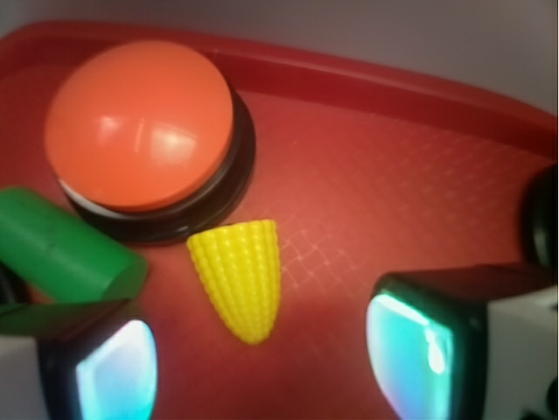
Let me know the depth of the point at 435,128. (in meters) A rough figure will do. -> It's about 0.14 meters away.
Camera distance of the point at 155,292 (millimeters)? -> The camera is 113 millimeters from the point at 155,292.
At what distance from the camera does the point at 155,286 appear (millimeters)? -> The depth is 114 millimeters.
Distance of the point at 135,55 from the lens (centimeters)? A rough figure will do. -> Close to 11 centimeters.
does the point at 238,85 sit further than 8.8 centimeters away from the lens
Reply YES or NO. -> YES.
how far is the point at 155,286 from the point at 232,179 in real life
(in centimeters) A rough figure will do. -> It's about 5 centimeters.
